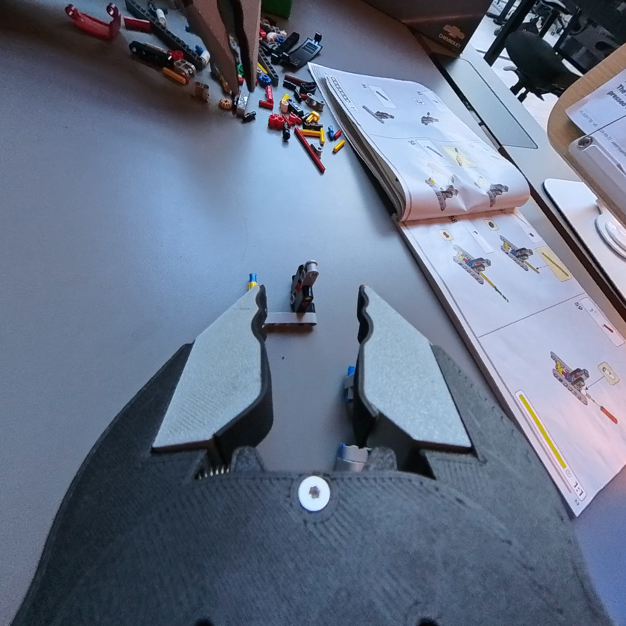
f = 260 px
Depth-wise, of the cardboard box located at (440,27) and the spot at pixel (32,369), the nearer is the spot at pixel (32,369).
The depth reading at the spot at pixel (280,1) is 36.8 centimeters.
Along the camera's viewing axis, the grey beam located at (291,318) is 18.2 centimeters out.
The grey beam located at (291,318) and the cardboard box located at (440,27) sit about 68.6 centimeters from each other.
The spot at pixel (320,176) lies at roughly 26.4 centimeters from the camera.
